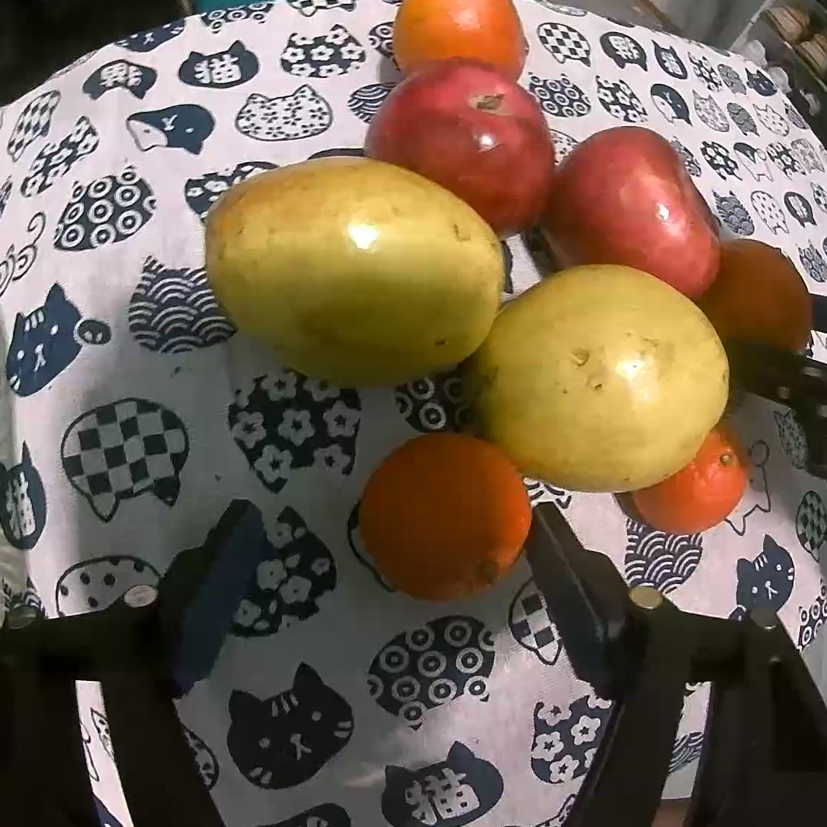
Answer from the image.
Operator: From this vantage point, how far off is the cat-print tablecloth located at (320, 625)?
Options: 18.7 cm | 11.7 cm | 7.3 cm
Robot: 11.7 cm
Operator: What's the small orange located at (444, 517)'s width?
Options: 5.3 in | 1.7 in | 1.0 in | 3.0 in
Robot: 1.7 in
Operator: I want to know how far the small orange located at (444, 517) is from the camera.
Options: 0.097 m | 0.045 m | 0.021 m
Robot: 0.097 m
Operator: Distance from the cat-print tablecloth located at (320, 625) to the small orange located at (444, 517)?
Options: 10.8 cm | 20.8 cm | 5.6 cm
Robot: 5.6 cm
